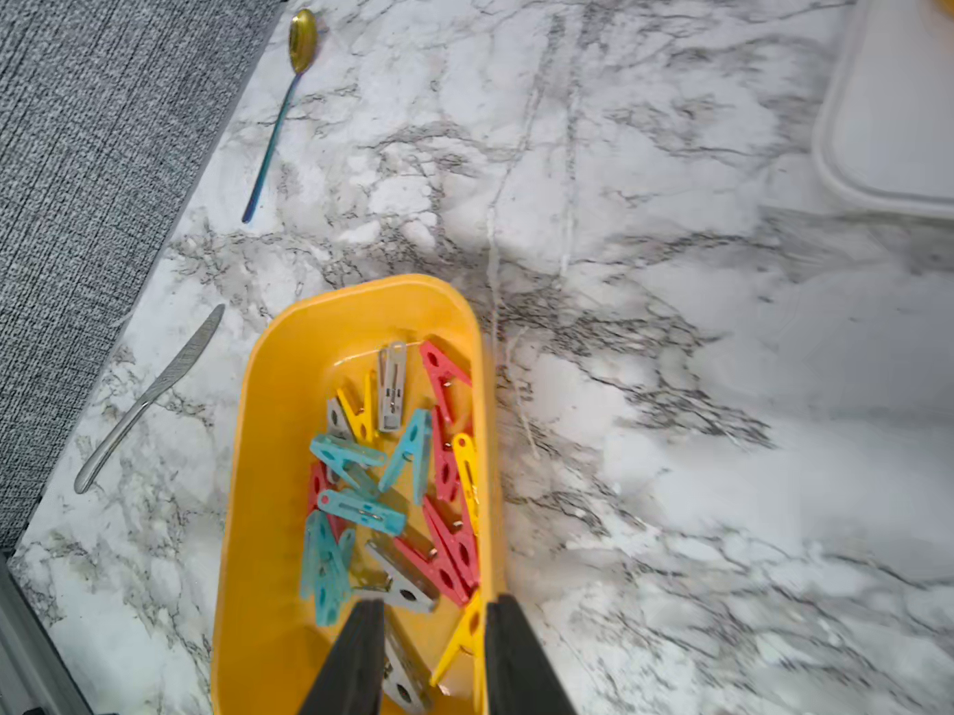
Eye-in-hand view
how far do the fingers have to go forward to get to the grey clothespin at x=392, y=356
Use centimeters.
22.7 centimeters from the fingertips.
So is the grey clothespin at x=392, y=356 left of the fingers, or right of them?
My answer: left.
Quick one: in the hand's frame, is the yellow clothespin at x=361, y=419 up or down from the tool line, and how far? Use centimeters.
Move 8.4 centimeters down.
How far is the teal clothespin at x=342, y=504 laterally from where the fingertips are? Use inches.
Roughly 2.4 inches to the left.
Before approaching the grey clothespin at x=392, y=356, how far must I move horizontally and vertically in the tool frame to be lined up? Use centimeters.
Shift 3.1 centimeters to the left and 5.0 centimeters down.
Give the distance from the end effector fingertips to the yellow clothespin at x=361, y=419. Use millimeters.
Something like 228 millimeters.
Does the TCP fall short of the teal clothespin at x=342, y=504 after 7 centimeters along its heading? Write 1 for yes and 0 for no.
1
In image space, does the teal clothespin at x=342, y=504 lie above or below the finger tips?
In the 2D image, the teal clothespin at x=342, y=504 is above the finger tips.
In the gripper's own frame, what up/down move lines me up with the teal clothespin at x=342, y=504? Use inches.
Go 4.7 inches down.
